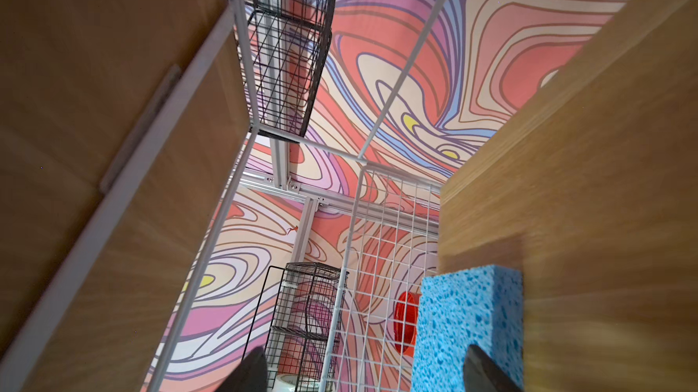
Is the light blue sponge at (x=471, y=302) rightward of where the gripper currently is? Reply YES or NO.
YES.
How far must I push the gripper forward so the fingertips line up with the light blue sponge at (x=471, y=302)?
3.0 cm.
